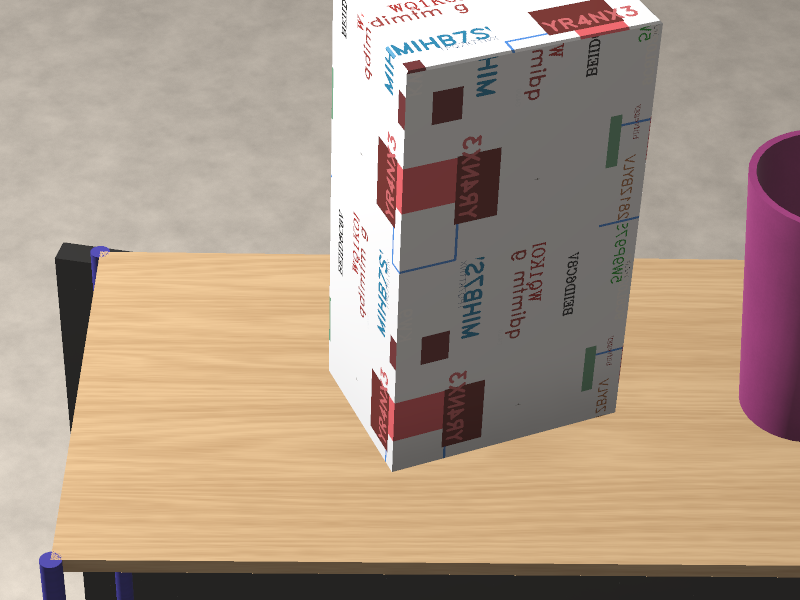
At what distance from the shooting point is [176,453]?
802 millimetres

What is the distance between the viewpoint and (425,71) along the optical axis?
689 mm

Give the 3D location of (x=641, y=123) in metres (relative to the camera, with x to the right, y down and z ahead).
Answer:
(0.086, -0.063, 0.742)

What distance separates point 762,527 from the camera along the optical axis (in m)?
0.779

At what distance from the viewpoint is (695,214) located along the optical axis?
2.902 metres

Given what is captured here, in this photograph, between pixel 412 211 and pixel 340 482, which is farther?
pixel 340 482

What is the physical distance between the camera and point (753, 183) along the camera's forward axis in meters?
0.767

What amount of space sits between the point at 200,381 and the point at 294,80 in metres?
2.345

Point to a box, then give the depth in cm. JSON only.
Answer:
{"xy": [484, 214], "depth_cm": 73.7}

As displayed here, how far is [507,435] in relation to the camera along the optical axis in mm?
810

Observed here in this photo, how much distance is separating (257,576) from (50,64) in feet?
5.482

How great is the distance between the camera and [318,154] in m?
2.993

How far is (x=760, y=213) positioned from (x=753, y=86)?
2.465 metres

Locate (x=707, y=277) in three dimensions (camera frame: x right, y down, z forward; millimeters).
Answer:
(134, -10, 902)

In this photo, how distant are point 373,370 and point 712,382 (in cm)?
14.9

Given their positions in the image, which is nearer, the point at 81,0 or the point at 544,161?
the point at 544,161

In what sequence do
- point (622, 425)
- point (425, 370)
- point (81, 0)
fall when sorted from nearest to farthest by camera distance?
1. point (425, 370)
2. point (622, 425)
3. point (81, 0)

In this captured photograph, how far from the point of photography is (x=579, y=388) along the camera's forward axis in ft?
2.660
